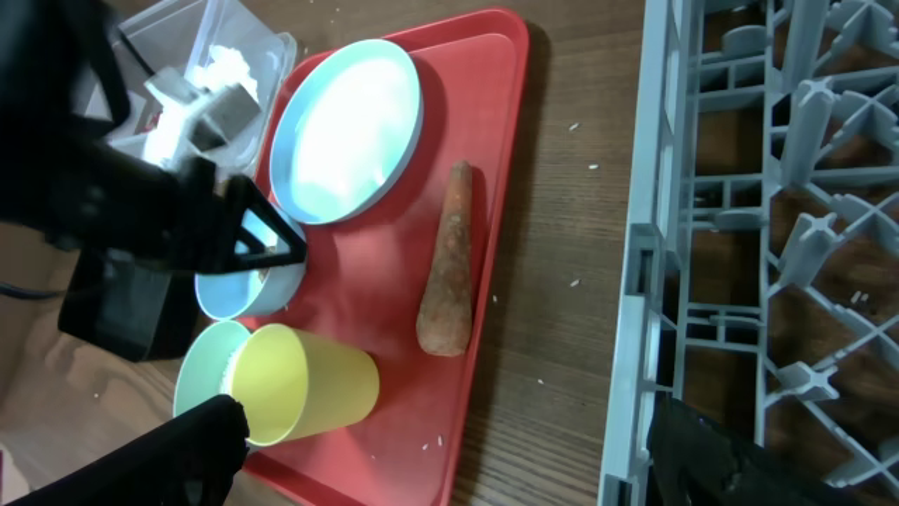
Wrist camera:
Input: In the wrist camera's image, what's the vertical gap between the red tray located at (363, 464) and the gripper's pointing direction? Measure in centimetres. Round it.
Output: down: 21 cm
Input: Along the approach direction, how far must the gripper still advance to reach the plate located at (347, 131)? Measure in centimetres. Round it.
Output: ~38 cm
Input: does the gripper need to shift right to line up with the red tray
Output: no
Input: Should the hand be moved left or right to match up with the plate located at (347, 131)?
Output: left
Input: Tell me how much farther the gripper must advance to line up with the red tray. Measure in centimetres. Round it.
Output: ~17 cm
